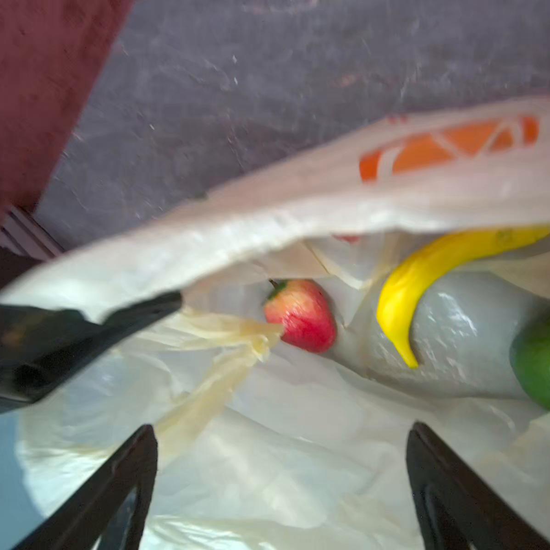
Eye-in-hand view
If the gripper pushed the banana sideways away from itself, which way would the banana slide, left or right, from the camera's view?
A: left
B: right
B
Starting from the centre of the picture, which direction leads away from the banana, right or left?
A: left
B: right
A
